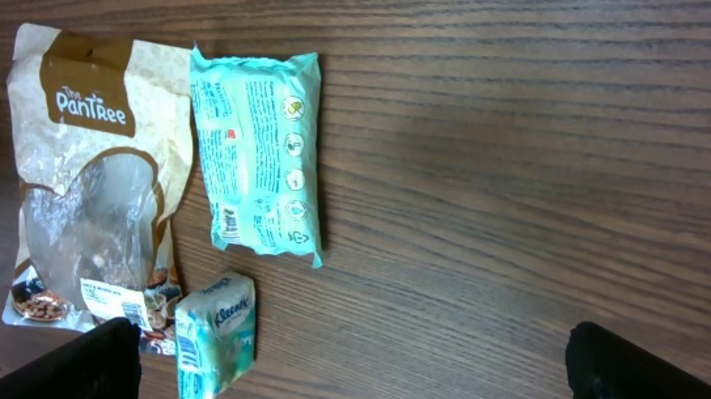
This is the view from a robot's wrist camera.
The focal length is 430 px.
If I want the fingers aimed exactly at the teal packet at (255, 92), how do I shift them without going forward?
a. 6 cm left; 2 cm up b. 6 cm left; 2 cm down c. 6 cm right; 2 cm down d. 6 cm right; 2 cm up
a
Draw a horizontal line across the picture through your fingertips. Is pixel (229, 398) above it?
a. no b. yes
a
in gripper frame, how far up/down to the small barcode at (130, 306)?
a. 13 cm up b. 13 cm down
b
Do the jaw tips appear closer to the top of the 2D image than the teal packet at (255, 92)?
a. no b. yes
a
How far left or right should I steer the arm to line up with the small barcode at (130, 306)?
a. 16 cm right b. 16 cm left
b
